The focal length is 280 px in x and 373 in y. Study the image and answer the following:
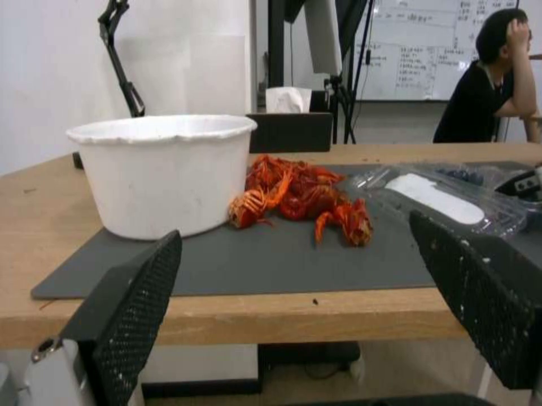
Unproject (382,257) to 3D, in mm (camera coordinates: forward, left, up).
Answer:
(282, -115, -40)

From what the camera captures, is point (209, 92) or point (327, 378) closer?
point (209, 92)

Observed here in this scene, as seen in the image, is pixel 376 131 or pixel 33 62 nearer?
pixel 33 62

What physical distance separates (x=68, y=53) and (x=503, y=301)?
997 mm

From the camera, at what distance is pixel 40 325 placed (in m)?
0.21

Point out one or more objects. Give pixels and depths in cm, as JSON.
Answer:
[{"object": "lid", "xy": [435, 197], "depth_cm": 34.6}]

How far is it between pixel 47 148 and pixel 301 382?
1101mm

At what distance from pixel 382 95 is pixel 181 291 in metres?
2.85

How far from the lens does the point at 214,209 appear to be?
0.33m

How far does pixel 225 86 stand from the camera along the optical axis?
30.42 inches

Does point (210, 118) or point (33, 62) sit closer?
point (210, 118)

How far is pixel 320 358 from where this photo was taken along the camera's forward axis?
1.17m

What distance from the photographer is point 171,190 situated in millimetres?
291

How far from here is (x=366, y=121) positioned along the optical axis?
9.624 feet

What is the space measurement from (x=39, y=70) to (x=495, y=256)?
1044 mm

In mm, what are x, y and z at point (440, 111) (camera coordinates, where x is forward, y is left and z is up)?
(2890, -1804, 749)

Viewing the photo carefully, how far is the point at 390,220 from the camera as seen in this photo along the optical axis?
359 millimetres

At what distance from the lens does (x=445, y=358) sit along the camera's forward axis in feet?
4.11
